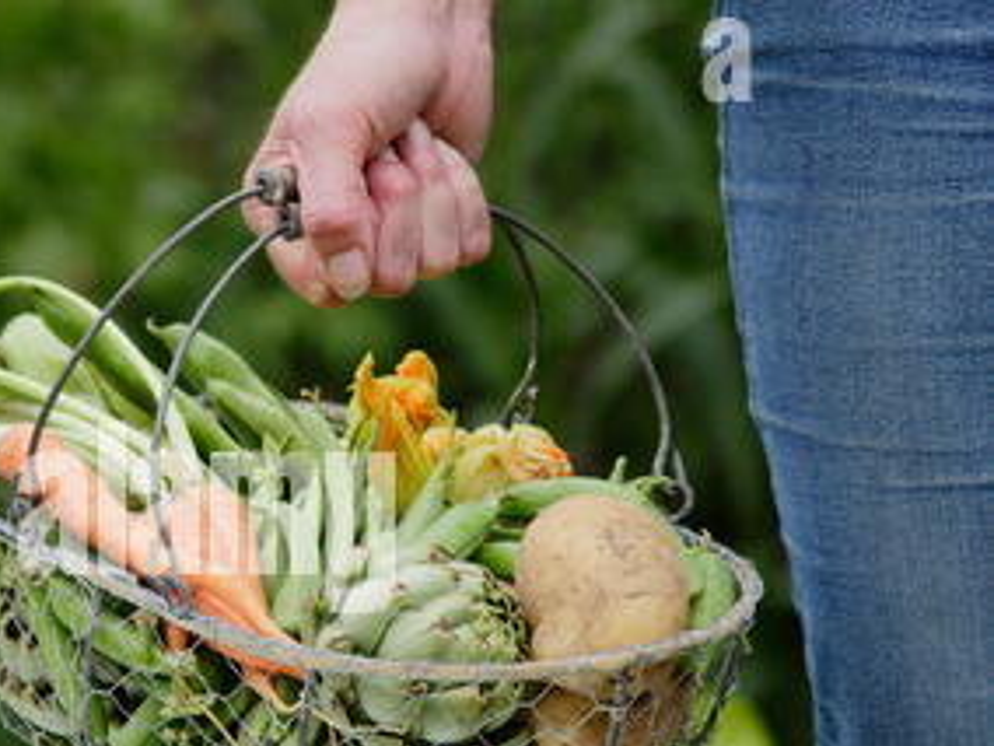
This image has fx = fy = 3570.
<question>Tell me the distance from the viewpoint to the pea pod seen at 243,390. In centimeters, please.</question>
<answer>It's about 160.9 centimeters away.</answer>
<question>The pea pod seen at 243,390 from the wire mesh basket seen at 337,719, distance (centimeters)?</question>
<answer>About 23.7 centimeters.</answer>
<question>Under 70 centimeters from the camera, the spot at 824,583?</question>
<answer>No</answer>
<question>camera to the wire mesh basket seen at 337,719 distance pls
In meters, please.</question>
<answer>Somewhere near 1.421 meters.</answer>
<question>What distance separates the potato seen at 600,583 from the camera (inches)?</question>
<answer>It's 55.9 inches away.</answer>
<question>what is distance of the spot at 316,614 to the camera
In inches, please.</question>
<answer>It's roughly 57.1 inches from the lens.</answer>
